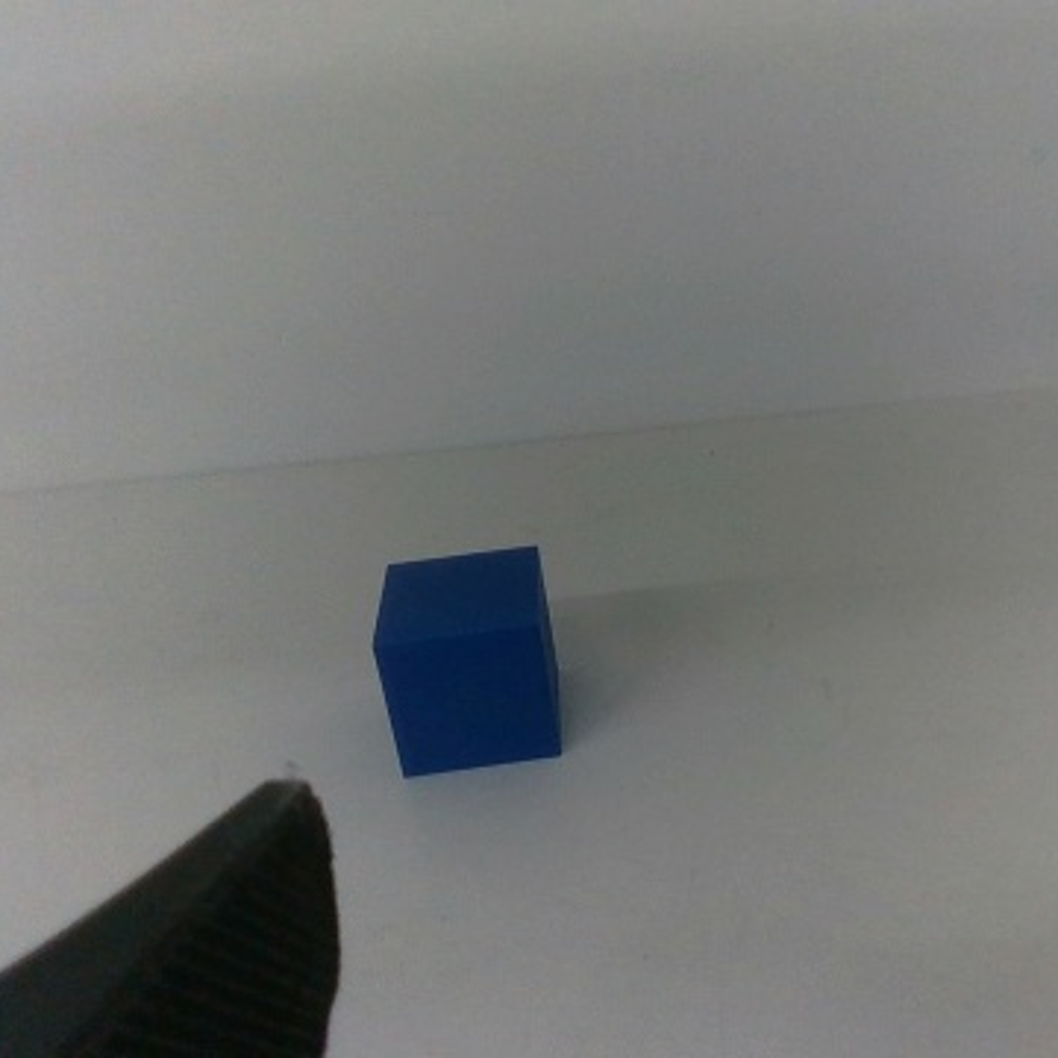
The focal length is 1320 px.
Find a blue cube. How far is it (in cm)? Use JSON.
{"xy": [468, 662], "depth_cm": 39.6}
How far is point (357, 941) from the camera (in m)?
0.355
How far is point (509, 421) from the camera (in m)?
0.633
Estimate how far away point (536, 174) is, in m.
0.579
